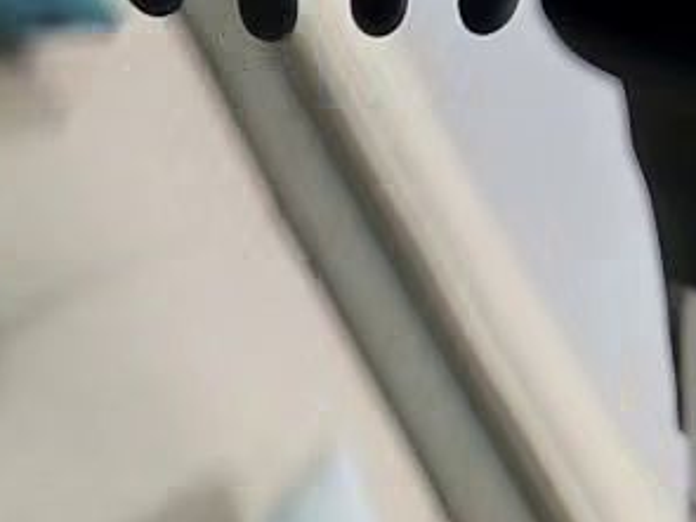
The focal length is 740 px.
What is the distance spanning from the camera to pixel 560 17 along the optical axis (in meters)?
0.07

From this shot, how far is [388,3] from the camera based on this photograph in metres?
0.17

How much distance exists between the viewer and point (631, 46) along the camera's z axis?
0.214ft

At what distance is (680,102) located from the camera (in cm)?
6.6
